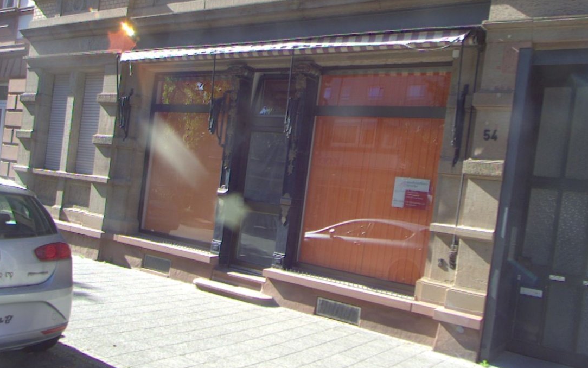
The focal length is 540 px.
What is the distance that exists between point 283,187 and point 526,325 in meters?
3.82

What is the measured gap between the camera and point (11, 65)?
503 inches

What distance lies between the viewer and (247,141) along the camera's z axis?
8885mm

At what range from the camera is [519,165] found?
629 centimetres

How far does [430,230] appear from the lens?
23.6ft

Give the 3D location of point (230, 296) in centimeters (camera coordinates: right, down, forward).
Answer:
(-96, 163, 801)

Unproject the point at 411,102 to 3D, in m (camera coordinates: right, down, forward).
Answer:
(1.65, -1.09, 7.58)

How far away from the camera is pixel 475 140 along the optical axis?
21.0 feet

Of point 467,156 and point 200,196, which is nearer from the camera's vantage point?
point 467,156

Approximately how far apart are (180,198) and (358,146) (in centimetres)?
375

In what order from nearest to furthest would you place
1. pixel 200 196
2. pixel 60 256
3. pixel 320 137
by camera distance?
pixel 60 256 → pixel 320 137 → pixel 200 196

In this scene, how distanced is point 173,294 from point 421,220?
3.71 meters

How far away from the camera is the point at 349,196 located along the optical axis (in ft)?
26.2

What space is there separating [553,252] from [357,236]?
2584 millimetres

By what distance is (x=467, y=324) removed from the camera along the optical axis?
19.9 feet

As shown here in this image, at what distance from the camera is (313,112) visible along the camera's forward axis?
8.25 meters

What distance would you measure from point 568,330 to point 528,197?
5.30ft

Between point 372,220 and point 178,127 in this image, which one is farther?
point 178,127

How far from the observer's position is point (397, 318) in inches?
266

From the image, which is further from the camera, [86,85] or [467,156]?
[86,85]

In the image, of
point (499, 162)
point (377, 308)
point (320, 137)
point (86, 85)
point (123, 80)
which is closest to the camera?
point (499, 162)

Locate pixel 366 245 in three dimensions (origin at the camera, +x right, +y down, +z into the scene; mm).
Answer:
(1051, 856, 7723)

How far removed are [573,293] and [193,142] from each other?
259 inches
